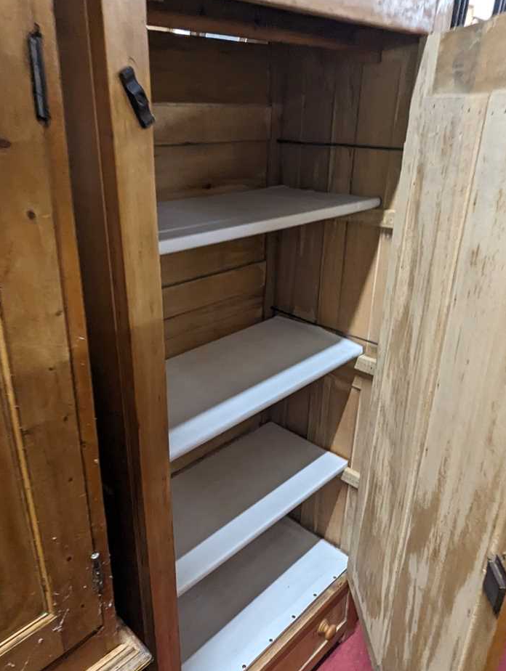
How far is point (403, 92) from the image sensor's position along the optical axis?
111cm

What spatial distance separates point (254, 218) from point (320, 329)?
0.54m

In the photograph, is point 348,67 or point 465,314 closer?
point 465,314

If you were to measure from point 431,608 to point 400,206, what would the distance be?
858 millimetres

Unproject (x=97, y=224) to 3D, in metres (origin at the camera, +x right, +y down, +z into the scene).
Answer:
(-0.21, -0.15, 0.67)

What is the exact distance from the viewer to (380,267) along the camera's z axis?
1.26 m

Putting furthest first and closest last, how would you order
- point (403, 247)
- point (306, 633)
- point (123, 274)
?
point (306, 633) > point (403, 247) > point (123, 274)

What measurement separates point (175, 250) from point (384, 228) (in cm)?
63

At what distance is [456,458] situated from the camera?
922 mm

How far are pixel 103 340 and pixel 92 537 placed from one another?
10.8 inches

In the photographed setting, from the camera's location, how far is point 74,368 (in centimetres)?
59

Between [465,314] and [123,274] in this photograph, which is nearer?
[123,274]

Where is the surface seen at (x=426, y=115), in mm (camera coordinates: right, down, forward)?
(351, -449, 1036)

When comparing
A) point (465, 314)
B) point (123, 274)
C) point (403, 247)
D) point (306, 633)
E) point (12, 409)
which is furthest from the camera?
point (306, 633)

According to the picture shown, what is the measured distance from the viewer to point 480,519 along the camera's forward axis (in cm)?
85

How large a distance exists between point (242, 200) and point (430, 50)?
0.49m

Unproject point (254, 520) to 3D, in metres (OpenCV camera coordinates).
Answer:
(0.00, 0.46, 1.26)

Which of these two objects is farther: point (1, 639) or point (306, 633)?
point (306, 633)

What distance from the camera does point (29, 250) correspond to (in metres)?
0.51

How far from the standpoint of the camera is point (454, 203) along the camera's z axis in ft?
3.01

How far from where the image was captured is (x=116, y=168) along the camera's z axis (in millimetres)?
615

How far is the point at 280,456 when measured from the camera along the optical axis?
1527 millimetres

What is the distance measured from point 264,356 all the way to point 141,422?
0.60 metres
